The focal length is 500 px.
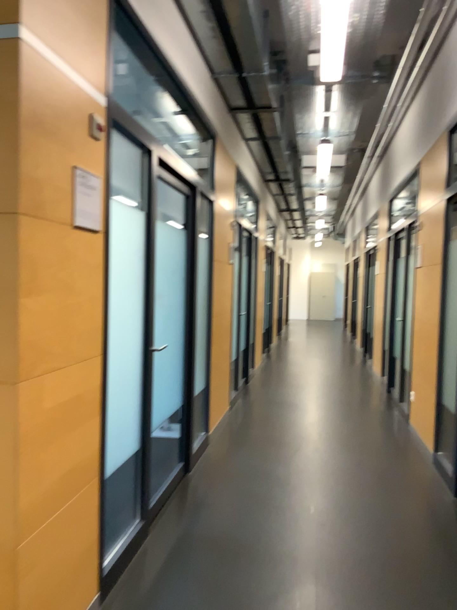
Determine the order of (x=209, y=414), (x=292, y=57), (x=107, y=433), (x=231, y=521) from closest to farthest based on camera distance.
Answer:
(x=107, y=433) → (x=231, y=521) → (x=292, y=57) → (x=209, y=414)

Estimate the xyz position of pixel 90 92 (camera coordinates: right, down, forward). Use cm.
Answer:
(-52, -79, 190)

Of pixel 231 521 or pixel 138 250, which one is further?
pixel 231 521

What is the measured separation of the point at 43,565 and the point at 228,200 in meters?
3.80

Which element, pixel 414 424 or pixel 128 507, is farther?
pixel 414 424

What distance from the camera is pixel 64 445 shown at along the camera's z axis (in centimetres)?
179

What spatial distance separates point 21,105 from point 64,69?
1.01ft

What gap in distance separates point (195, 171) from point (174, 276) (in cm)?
111

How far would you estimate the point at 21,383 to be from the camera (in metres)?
1.54

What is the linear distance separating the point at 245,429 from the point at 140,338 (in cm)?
250

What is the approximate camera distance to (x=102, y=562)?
236cm

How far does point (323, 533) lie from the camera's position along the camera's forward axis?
2805mm

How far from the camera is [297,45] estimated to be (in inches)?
152

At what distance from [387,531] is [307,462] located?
110cm

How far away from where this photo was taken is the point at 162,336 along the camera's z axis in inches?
126

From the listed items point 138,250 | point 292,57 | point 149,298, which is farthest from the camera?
point 292,57

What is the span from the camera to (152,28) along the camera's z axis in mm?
2822

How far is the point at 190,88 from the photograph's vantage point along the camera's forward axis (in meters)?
3.54

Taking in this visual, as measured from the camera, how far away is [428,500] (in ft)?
10.7

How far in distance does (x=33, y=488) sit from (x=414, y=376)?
3673 mm

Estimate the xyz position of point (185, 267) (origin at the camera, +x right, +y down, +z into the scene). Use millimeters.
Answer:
(-307, -254, 3535)

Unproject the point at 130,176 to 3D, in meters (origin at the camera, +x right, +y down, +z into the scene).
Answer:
(-0.48, -0.61, 2.44)

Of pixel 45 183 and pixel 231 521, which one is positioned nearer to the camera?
pixel 45 183
